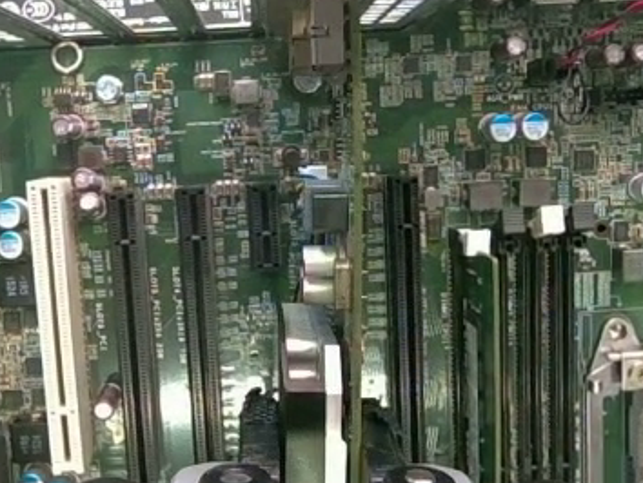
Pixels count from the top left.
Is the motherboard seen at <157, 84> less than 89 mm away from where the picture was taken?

No.

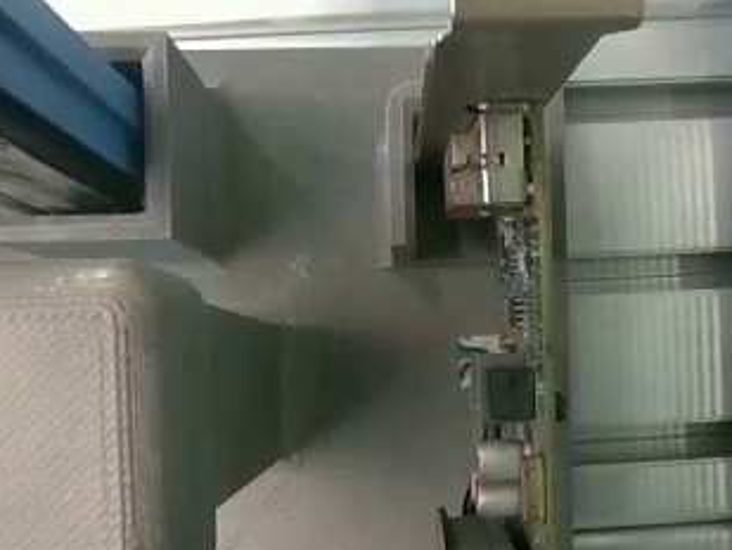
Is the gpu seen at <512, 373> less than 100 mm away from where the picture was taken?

No.

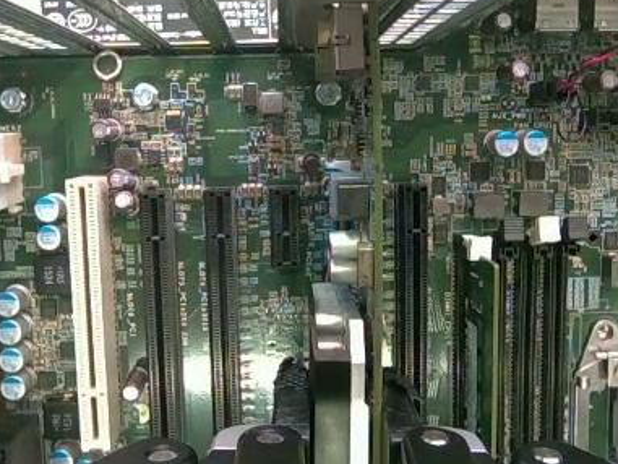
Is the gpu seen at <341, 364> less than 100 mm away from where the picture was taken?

No.

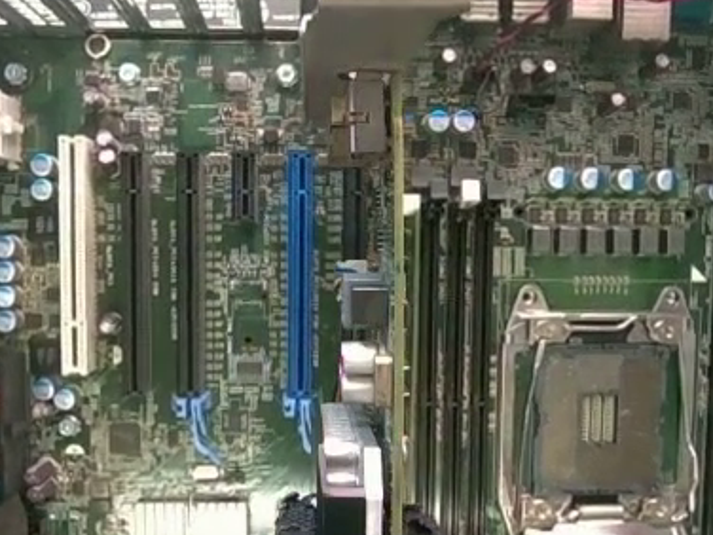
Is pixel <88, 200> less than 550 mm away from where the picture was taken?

Yes.

